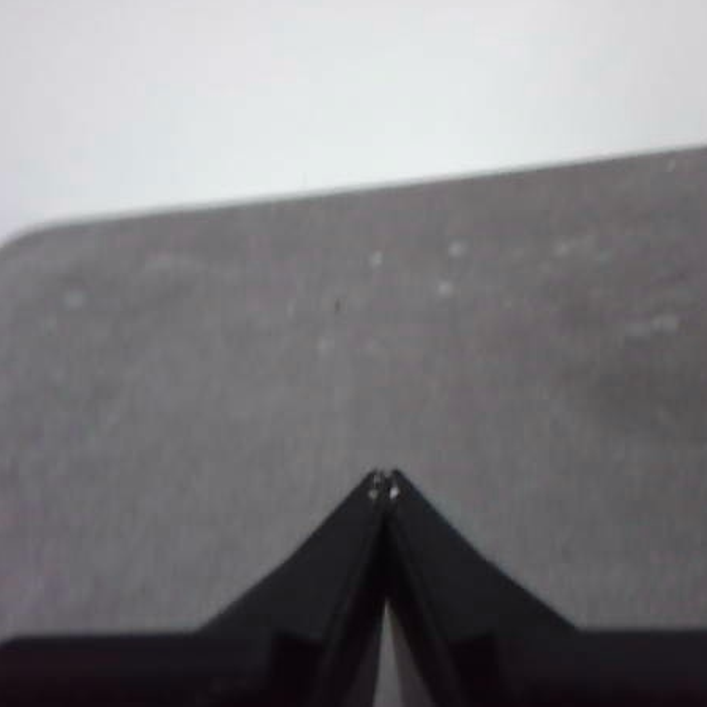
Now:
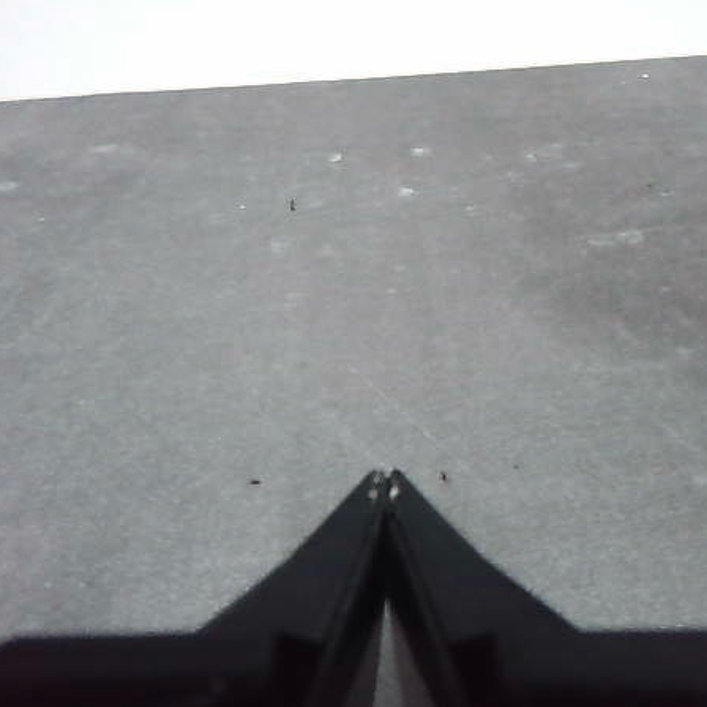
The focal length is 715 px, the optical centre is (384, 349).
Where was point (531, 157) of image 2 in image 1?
[563, 249]
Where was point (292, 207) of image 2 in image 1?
[338, 308]
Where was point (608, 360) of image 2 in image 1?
[650, 446]
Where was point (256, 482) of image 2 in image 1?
hidden
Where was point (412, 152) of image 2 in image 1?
[449, 250]
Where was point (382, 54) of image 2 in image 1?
[417, 160]
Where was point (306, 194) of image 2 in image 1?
[351, 296]
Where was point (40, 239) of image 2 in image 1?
[106, 347]
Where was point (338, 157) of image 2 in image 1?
[379, 258]
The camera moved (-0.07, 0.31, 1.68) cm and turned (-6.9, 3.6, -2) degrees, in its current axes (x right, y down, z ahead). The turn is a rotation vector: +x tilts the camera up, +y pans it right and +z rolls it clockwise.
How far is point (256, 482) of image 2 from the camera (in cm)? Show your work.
Same point in image 1: hidden, so can't triangulate
Depth by eye ≈ 27.2 cm
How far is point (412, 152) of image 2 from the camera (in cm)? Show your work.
Same point in image 1: (449, 250)
Lens distortion: small
Without the rotation = (449, 250) rotated by (6.9, -3.6, 2) degrees = (410, 162)
Shift in y = 162 - 152 = 10 px
Pixels from centre = 162 - 349 = -187 px
Depth = (focal length × move down - pixels from centre × move ahead) / shift = (715 × 0.31 - (-187) × 1.68) / 10 = (221.65 - (-314.16)) / 10 = 535.81 / 10 = 53.6 cm
